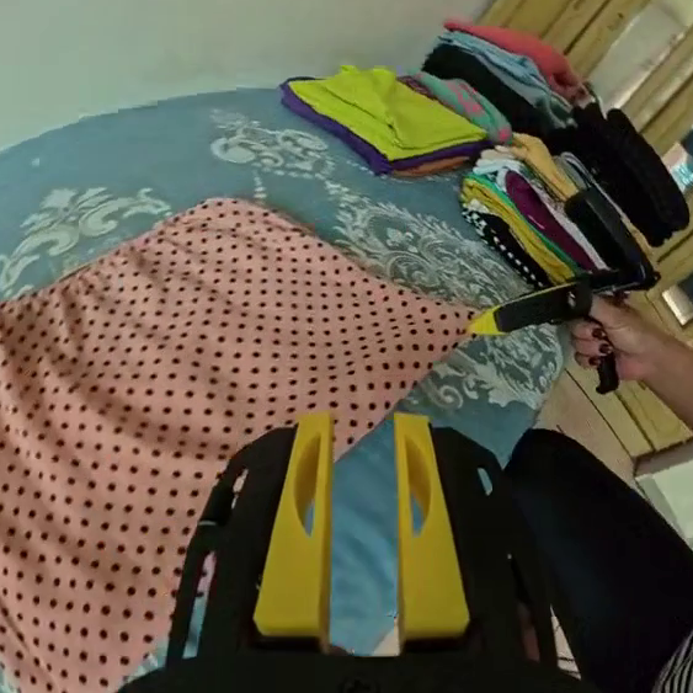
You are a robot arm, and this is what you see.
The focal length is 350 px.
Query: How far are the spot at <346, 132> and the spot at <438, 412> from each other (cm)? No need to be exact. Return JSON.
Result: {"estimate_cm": 70}
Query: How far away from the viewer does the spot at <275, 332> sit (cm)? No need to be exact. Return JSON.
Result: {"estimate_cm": 39}
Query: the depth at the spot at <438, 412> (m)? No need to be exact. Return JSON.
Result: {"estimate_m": 0.41}
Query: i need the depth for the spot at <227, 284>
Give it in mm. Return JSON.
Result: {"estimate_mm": 415}
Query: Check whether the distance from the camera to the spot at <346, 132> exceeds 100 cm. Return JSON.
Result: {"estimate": false}
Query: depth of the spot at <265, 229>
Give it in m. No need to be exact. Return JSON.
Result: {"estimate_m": 0.48}
